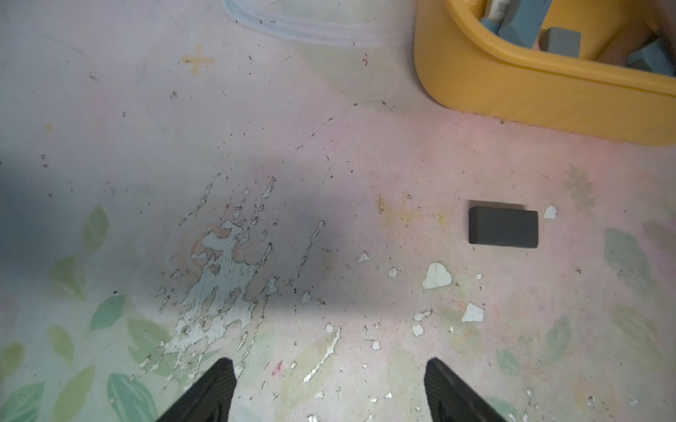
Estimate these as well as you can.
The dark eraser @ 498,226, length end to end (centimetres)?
4.7 cm

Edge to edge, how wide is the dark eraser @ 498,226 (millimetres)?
25 mm

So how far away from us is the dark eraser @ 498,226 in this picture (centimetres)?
16.5 cm

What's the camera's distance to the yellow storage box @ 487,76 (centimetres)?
13.3 cm

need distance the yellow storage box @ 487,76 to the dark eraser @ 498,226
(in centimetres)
9.1 cm

